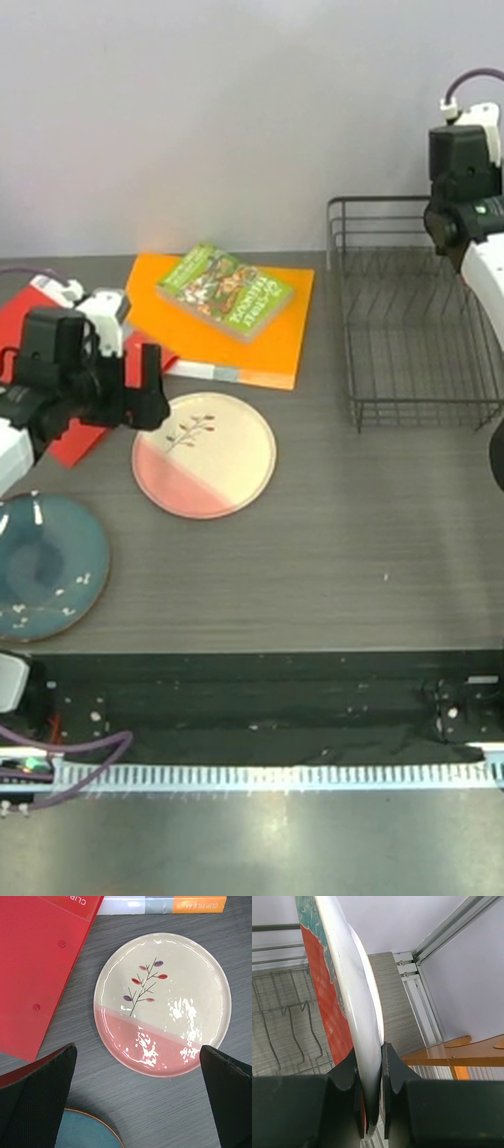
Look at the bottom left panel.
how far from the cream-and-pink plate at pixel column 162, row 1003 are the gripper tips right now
168 millimetres, roughly.
